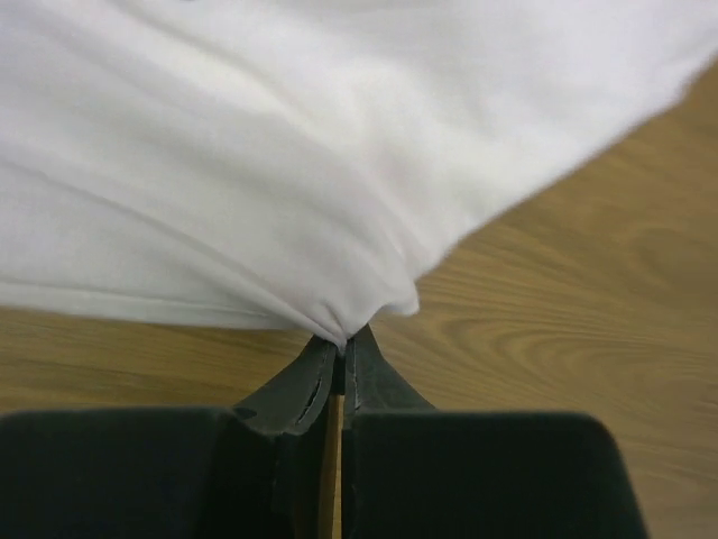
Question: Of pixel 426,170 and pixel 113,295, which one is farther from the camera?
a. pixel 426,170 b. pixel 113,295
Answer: a. pixel 426,170

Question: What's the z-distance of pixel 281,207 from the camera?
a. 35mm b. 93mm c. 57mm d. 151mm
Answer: d. 151mm

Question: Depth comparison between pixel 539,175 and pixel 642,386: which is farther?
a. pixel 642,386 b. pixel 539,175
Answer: a. pixel 642,386

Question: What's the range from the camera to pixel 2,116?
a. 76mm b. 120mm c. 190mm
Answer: b. 120mm

